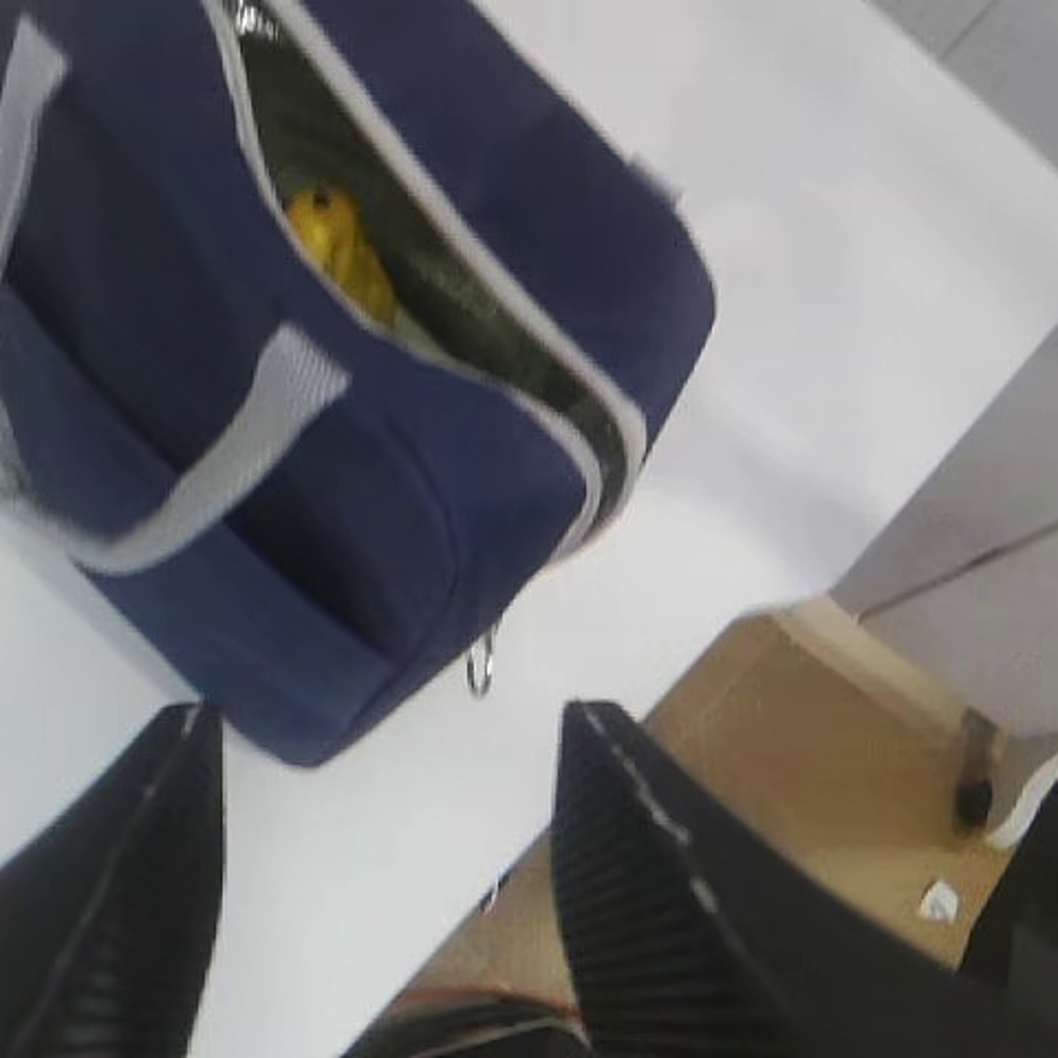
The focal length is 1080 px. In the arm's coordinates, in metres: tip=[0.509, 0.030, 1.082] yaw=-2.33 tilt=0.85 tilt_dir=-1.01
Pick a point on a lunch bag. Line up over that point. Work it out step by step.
Lunch bag: pixel (309, 375)
Where the gripper would land: (146, 944)
Offset right in the image ≈ 0.005 m
Offset up in the image ≈ 0.104 m
Image right, in the arm's axes = (cos(yaw), sin(yaw)) = (cos(-2.33), sin(-2.33)) = (-0.688, -0.725)
Image up, in the arm's axes = (-sin(yaw), cos(yaw)) = (0.725, -0.688)
Move = offset right × image right + offset up × image up = 0.005 × (-0.688, -0.725) + 0.104 × (0.725, -0.688) = (0.072, -0.075) m
Target = tip + move = (0.509, 0.030) + (0.072, -0.075) = (0.581, -0.045) m
Distance to move = √(0.072² + (-0.075)²) = 0.104 m
Already lined up (within 0.02 m)? 0.104 ≥ 0.02, so no
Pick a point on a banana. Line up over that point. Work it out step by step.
Banana: pixel (340, 254)
Where the gripper would land: (146, 944)
Offset right in the image ≈ 0.022 m
Offset up in the image ≈ 0.176 m
Image right, in the arm's axes = (cos(yaw), sin(yaw)) = (cos(-2.33), sin(-2.33)) = (-0.688, -0.725)
Image up, in the arm's axes = (-sin(yaw), cos(yaw)) = (0.725, -0.688)
Move = offset right × image right + offset up × image up = 0.022 × (-0.688, -0.725) + 0.176 × (0.725, -0.688) = (0.112, -0.137) m
Target = tip + move = (0.509, 0.030) + (0.112, -0.137) = (0.621, -0.107) m
Distance to move = √(0.112² + (-0.137)²) = 0.177 m
Already lined up (within 0.02 m)? 0.177 ≥ 0.02, so no
